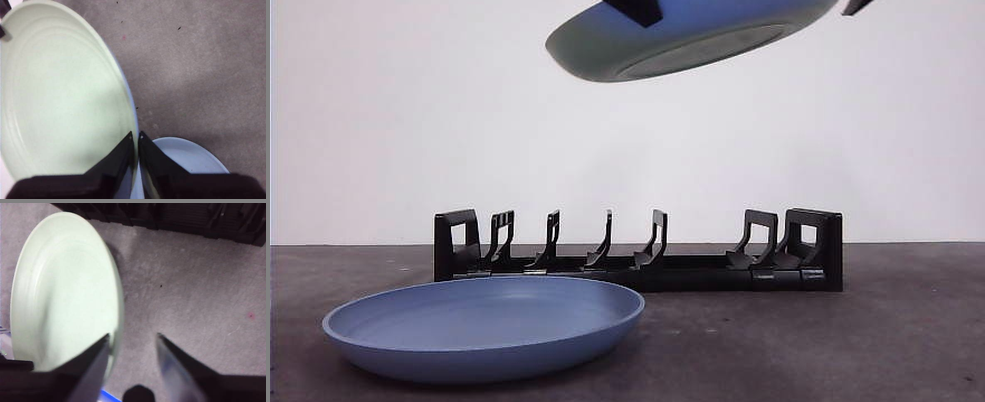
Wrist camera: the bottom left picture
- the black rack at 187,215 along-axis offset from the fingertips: 26.2 centimetres
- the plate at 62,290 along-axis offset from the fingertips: 10.1 centimetres
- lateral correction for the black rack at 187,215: Right
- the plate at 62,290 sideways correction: Left 8.8 centimetres
